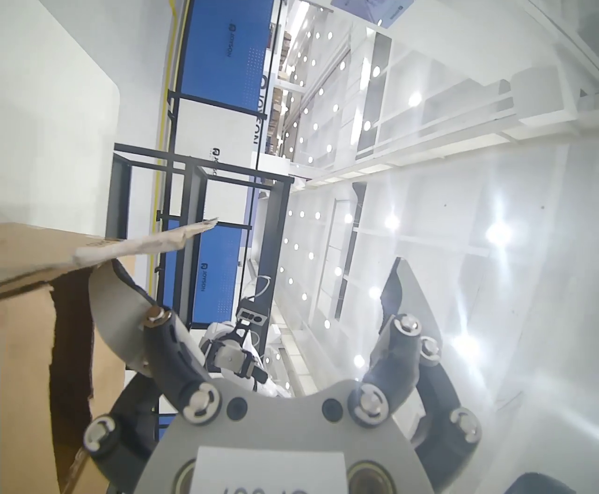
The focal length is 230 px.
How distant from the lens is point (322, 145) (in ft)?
17.101

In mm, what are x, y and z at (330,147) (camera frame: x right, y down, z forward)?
(1019, -2385, 5071)

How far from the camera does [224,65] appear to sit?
2.584 m

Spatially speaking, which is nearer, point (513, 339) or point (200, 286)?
point (513, 339)

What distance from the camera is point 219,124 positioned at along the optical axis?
8.900ft

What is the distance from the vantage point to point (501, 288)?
2.103 m

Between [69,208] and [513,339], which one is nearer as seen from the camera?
[69,208]

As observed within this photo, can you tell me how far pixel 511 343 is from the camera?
1940 mm

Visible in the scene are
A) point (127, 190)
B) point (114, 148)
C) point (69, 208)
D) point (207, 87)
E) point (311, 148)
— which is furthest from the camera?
point (311, 148)

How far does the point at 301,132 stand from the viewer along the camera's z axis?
17.586 ft

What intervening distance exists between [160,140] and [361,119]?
3.594 meters

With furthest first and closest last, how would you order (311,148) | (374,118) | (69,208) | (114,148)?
(311,148) → (374,118) → (114,148) → (69,208)

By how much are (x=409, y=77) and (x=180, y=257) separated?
4515mm

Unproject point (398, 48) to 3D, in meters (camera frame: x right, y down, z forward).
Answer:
(1.858, -3.342, 3.448)

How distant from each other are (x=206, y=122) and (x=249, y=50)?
103.0cm

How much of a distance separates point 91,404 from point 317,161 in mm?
5759

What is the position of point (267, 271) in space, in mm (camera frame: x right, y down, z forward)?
(-78, 85, 968)

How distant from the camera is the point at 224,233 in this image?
9.846 feet

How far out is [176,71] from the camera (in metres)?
2.524

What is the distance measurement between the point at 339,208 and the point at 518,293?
367.4cm

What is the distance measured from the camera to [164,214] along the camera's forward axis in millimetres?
2770

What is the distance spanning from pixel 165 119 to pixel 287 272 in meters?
4.955
